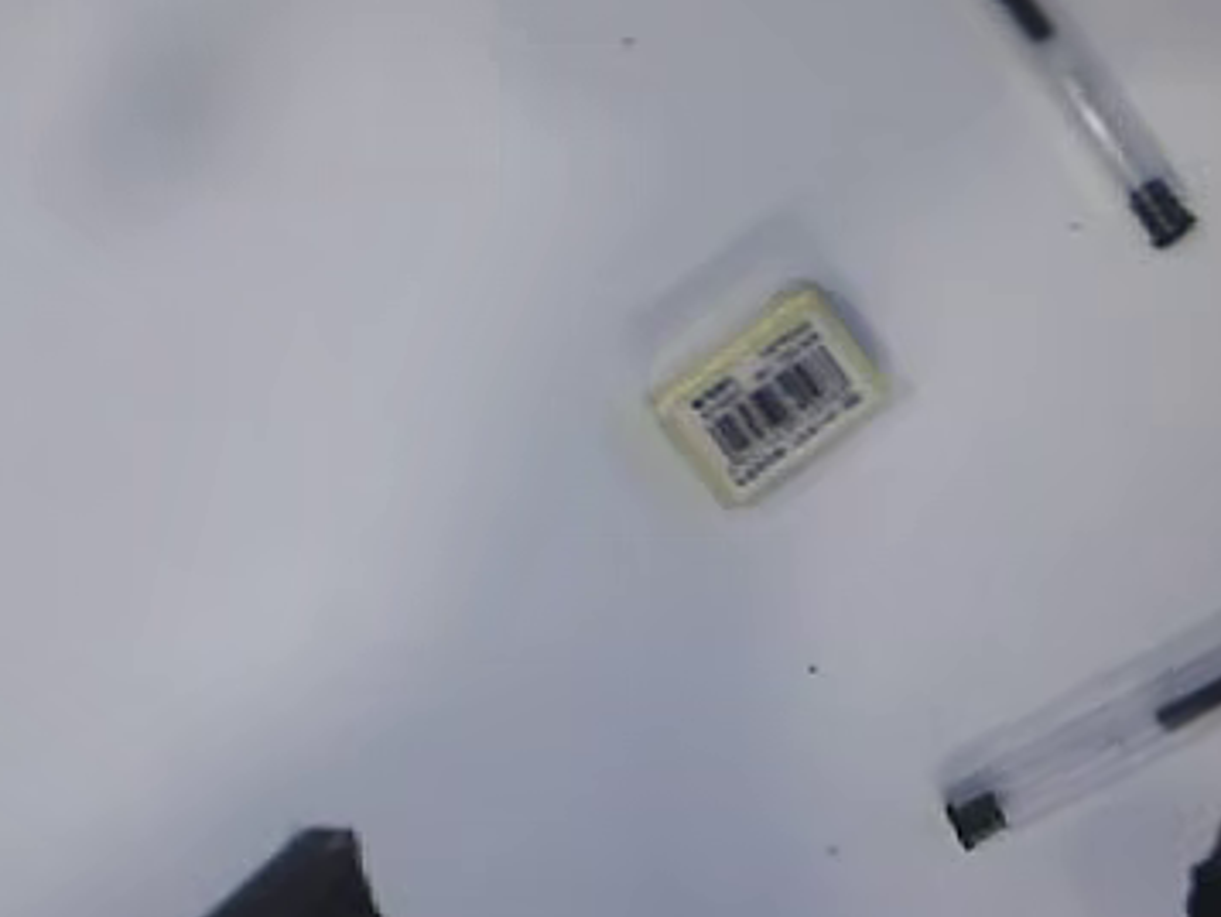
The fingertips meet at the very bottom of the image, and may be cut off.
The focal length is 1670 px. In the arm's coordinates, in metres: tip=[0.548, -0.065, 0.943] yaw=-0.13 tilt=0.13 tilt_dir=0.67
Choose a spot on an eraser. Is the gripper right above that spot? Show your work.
Eraser: pixel (774, 391)
Where the gripper would land: (675, 386)
Error right in the image ~ 0.015 m
Error up in the image ~ -0.001 m
Image right, in the arm's axes = (cos(yaw), sin(yaw)) = (cos(-0.13), sin(-0.13)) = (0.992, -0.130)
Image up, in the arm's axes = (-sin(yaw), cos(yaw)) = (0.130, 0.992)
Move = error right * image right + error up * image up = 0.015 * (0.992, -0.130) + (-0.001) * (0.130, 0.992) = (0.015, -0.003) m
Goal = tip + move = (0.548, -0.065) + (0.015, -0.003) = (0.563, -0.068) m
Length of the move = sqrt(0.015**2 + (-0.003)**2) = 0.015 m
Lined up (within 0.02 m)? 0.015 < 0.02, so yes
